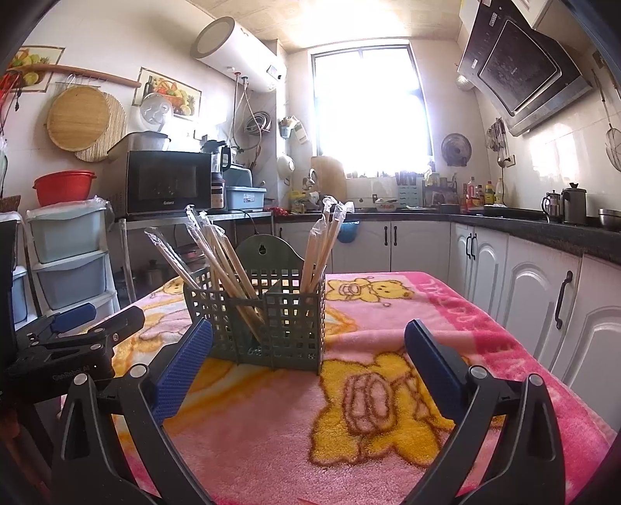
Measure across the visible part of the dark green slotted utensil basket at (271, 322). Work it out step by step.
Real size ≈ 17.2 cm
Edges: (248, 363), (262, 234)
Apparent size = √((262 − 248)² + (363 − 234)²) = 130 px
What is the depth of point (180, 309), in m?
0.459
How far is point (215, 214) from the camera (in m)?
1.195
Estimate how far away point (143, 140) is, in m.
0.706
